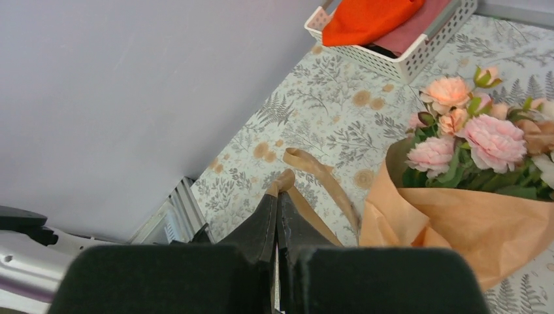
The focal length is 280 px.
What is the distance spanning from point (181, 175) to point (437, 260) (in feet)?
2.82

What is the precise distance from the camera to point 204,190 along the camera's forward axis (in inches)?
30.03

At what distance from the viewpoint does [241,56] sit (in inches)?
28.25

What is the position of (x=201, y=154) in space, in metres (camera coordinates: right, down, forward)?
(-0.228, -0.018, 0.825)

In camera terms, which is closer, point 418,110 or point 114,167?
point 418,110

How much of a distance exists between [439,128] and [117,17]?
1.990 feet

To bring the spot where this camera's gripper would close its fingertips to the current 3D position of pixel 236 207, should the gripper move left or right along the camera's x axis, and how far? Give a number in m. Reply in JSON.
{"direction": "left", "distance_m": 0.102}

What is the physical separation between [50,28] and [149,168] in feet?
1.23

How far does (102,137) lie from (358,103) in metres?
0.59

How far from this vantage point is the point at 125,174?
0.74 meters

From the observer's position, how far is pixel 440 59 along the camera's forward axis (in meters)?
0.52

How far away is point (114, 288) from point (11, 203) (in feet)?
2.79

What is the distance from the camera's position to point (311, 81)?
697mm

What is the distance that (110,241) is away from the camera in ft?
2.73

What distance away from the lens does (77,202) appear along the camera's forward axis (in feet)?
2.35

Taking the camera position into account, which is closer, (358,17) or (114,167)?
(358,17)

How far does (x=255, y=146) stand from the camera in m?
0.72

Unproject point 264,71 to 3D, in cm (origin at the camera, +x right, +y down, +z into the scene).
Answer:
(-4.2, -24.4, 77.7)

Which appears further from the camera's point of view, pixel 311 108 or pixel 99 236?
pixel 99 236

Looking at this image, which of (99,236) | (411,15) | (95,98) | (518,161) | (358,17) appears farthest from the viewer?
(99,236)

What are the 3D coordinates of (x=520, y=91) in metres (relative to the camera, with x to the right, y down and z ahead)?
(0.368, -0.105, 0.426)

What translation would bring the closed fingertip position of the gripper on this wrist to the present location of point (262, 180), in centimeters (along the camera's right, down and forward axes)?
(-4.0, 2.8, 50.8)

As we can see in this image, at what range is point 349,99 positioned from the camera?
608mm

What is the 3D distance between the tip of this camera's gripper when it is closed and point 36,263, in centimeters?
27.1

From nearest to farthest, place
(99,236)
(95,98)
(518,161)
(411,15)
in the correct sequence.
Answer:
1. (518,161)
2. (411,15)
3. (95,98)
4. (99,236)

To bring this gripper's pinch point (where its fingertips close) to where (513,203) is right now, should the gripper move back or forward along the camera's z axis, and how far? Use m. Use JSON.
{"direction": "forward", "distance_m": 0.141}

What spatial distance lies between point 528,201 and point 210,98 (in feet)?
2.17
